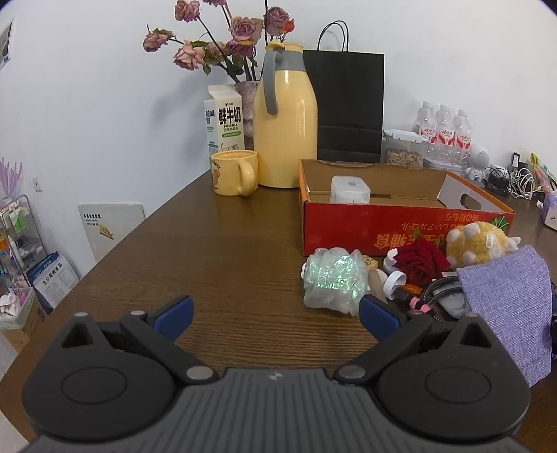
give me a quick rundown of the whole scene A black two-fingered gripper is in the foreground over a brown table. A red box sits toward the right with a pile of mixed items in front of it, and a yellow pitcher, a yellow mug, a carton and a vase of dried flowers stand toward the back. Clear bottles and cables are at the back right.
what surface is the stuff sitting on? A brown, wood-look table with rounded edges.
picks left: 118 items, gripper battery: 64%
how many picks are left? There are 118 items left to pick.
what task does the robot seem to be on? It looks like it's sorting or picking up the mixed items by the red box, though the photo alone doesn't confirm that.
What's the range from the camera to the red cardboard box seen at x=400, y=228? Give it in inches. 11.2 in
